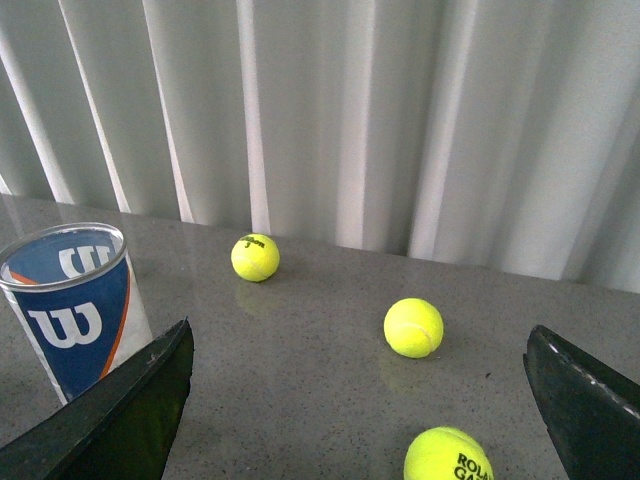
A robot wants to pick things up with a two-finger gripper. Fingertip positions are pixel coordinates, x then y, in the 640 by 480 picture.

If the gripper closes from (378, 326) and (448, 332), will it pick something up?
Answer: Yes

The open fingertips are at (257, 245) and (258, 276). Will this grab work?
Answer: Yes

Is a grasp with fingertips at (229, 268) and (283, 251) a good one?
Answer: Yes

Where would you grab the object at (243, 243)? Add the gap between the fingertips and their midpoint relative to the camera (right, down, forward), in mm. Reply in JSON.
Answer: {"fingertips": [[228, 264], [283, 255]], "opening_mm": 82, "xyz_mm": [-93, 22, 583]}

